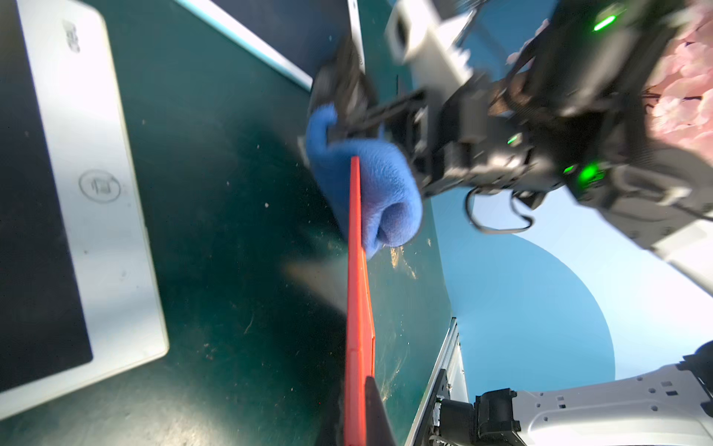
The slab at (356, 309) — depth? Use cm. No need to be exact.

About 8 centimetres.

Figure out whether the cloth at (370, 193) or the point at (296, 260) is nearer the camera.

The cloth at (370, 193).

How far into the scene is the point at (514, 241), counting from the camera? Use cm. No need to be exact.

About 59 centimetres.

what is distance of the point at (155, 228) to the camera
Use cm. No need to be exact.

About 13 centimetres.

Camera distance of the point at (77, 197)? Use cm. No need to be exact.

About 10 centimetres.

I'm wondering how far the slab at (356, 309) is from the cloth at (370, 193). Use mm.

About 71 millimetres.

